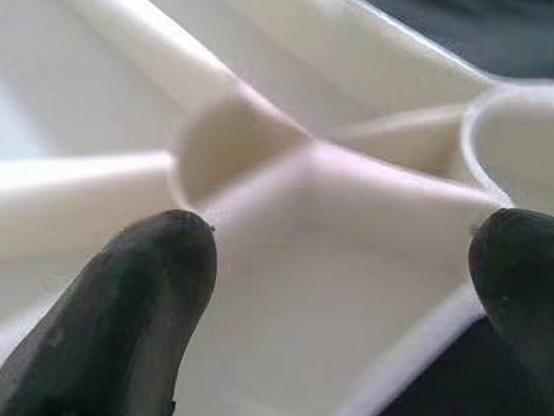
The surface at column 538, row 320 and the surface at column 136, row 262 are 2.3 in apart.
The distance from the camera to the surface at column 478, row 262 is 3.9 in.
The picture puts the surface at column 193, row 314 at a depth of 3.5 in.
